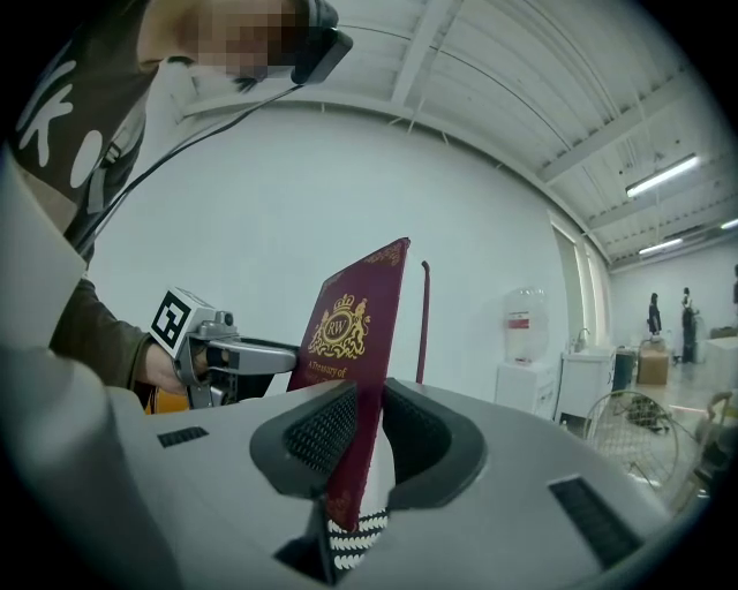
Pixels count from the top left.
The picture puts pixel x=286, y=247 at a depth of 826mm.
distance from pixel x=334, y=229 to pixel x=521, y=289 is roughly 1200mm
The distance separating pixel x=277, y=157 and pixel x=303, y=201 is roughly 463mm.
